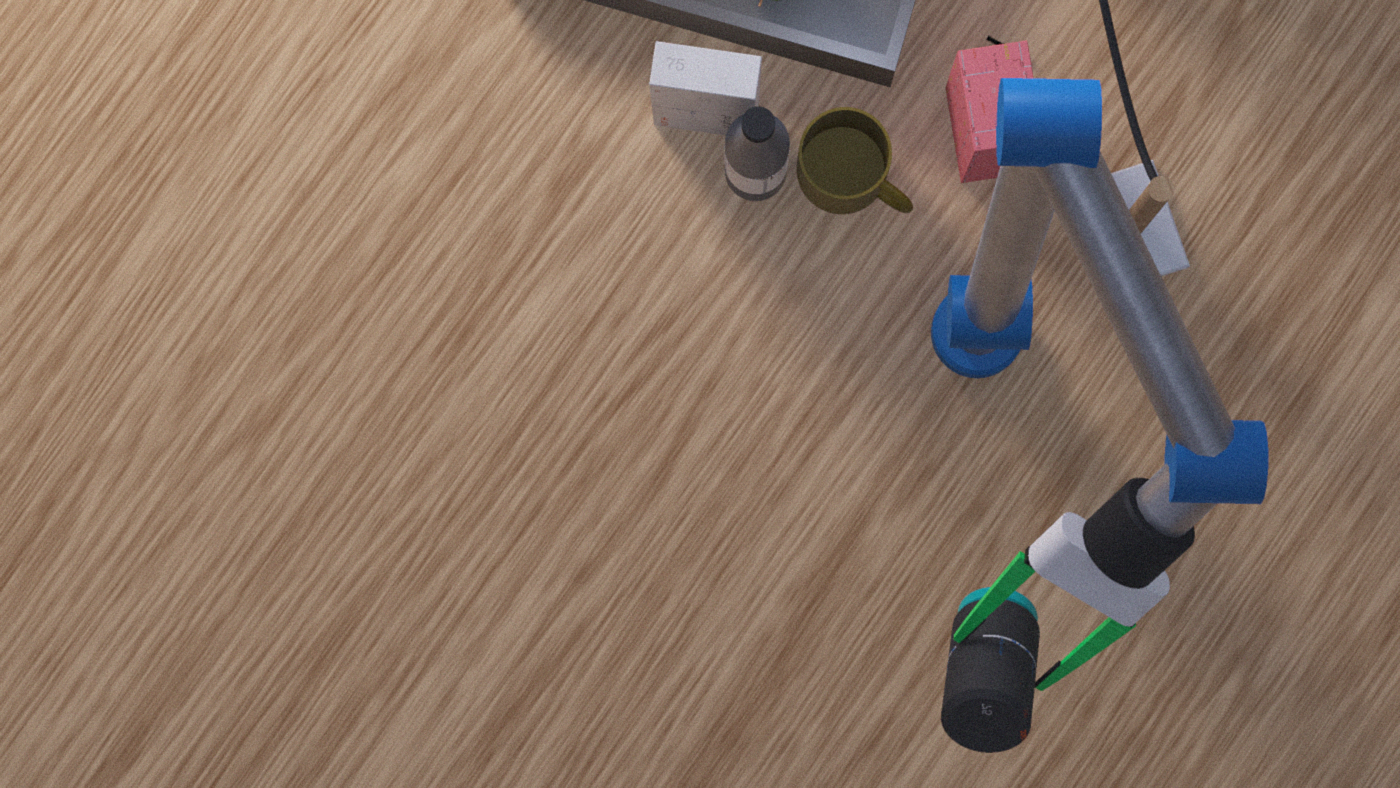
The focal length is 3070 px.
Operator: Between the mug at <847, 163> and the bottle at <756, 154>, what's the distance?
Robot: about 0.19 meters
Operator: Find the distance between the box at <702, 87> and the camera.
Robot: about 2.79 meters
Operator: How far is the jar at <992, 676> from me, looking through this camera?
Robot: about 2.58 meters
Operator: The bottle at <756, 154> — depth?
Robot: about 2.79 meters
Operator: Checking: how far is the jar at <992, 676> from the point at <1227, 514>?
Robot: about 0.44 meters
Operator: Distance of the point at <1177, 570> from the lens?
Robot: about 2.92 meters
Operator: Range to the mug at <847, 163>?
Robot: about 2.96 meters
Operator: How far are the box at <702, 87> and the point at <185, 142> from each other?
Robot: about 0.53 meters
